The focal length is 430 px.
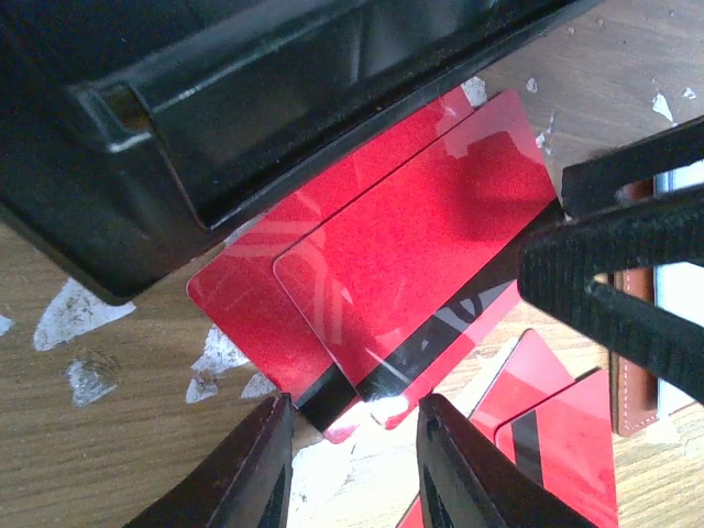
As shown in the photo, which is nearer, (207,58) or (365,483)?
(207,58)

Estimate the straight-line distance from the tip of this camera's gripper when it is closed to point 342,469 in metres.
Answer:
0.019

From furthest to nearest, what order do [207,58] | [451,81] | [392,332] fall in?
[392,332], [451,81], [207,58]

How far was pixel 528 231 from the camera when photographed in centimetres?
12.9

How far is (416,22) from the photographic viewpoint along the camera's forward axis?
6.2cm

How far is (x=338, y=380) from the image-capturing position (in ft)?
0.340

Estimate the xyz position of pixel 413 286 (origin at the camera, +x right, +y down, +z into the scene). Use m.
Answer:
(0.016, 0.005, 0.112)

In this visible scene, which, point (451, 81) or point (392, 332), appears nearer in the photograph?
point (451, 81)

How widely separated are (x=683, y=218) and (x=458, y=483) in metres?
0.055

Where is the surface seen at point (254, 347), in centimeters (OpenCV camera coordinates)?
(-2.1, 1.7, 9.4)

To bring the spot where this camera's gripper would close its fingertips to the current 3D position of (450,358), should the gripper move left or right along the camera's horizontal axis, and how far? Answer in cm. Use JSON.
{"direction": "right", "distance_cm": 2.7}

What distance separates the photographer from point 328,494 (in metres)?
0.105

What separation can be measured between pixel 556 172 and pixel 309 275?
0.087 metres

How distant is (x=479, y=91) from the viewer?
11.7 cm

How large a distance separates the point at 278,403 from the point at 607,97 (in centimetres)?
14.1

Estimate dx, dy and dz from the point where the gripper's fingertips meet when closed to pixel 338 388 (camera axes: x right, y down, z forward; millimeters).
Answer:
(-4, -5, 9)

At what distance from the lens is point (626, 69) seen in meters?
0.145

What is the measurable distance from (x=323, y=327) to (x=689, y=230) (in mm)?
72

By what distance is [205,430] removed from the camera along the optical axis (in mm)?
90

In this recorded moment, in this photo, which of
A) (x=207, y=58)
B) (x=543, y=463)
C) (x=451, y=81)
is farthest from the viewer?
(x=543, y=463)

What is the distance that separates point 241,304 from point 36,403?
0.040m

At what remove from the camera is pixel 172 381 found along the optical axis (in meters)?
0.087

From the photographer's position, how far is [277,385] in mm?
97

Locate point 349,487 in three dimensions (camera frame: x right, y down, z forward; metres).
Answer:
(0.000, 0.055, 0.108)

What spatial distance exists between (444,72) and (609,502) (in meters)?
0.169

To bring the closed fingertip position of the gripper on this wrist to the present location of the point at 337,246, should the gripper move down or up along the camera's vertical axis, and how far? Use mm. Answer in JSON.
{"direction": "up", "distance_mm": 39}
